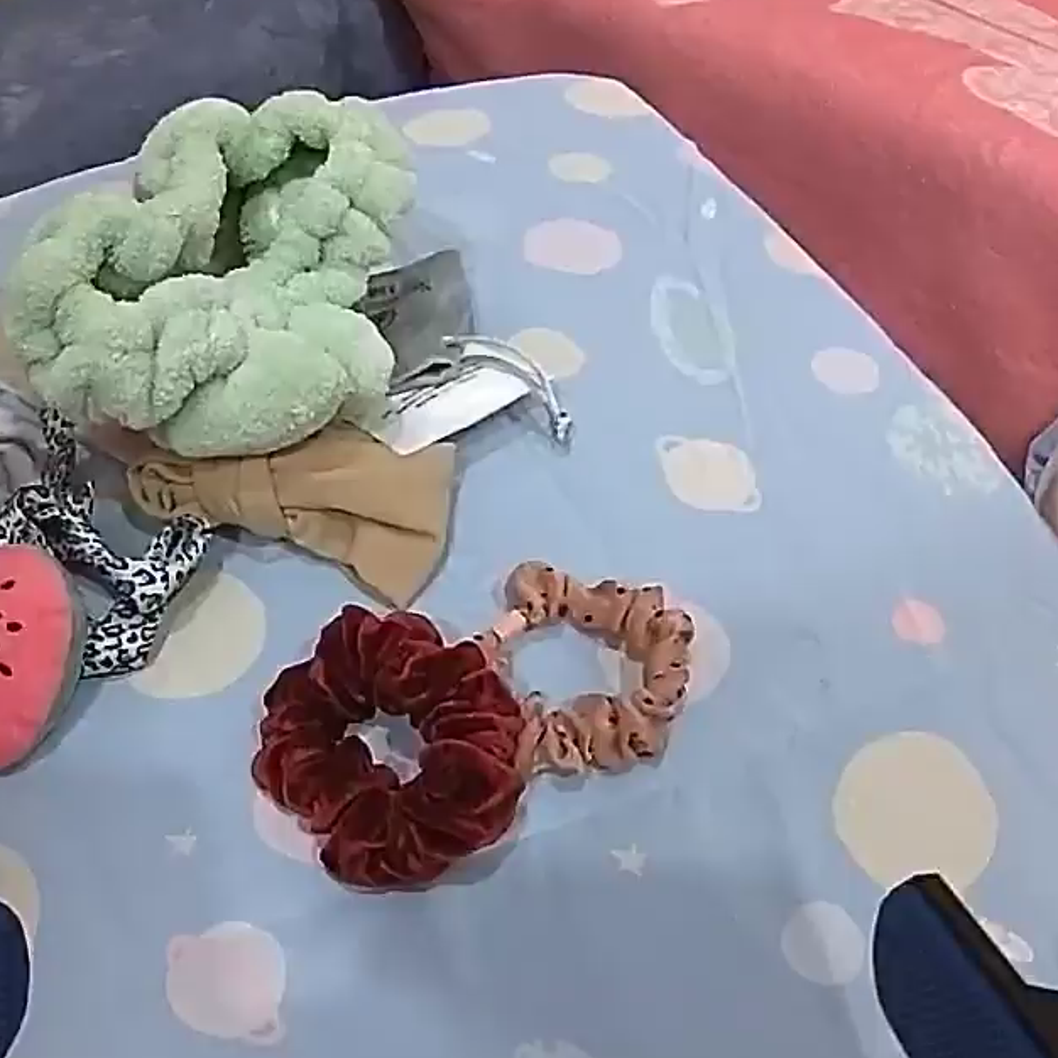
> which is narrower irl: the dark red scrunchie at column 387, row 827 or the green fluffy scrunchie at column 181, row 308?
The dark red scrunchie
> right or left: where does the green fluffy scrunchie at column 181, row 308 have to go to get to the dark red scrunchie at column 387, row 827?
Right
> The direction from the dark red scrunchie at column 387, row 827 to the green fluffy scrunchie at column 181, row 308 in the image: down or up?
Up
